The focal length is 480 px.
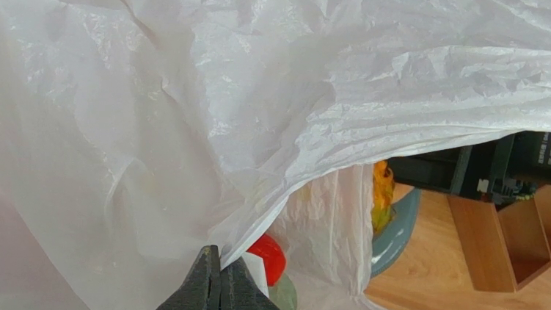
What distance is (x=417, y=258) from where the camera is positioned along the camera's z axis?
20.61 inches

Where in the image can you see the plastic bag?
(77,128)

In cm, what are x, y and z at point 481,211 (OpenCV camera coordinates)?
(22.5, 6.3, 54.7)

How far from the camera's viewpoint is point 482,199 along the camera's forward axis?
37.2 centimetres

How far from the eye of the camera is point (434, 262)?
0.539m

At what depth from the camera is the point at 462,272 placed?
0.565 meters

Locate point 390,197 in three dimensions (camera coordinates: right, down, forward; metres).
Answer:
(0.093, 0.036, 0.403)

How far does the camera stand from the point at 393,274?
19.60 inches

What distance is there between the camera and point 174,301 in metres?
0.096

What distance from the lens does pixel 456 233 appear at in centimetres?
57.1

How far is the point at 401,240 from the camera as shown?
0.486 meters
